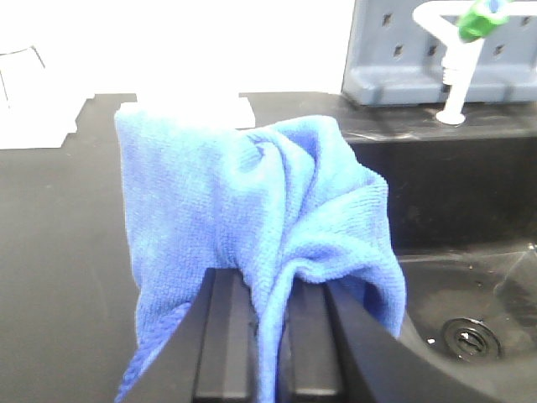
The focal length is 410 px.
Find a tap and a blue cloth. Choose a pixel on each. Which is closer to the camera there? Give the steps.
Tap: pixel (458, 60), depth ≈ 50.4 cm
Blue cloth: pixel (244, 210), depth ≈ 11.1 cm
Comparison: 11.1 < 50.4
Answer: blue cloth
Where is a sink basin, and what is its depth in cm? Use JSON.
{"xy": [470, 319], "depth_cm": 72.5}
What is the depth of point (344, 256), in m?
0.105
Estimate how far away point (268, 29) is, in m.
0.763
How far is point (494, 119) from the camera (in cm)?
73.2
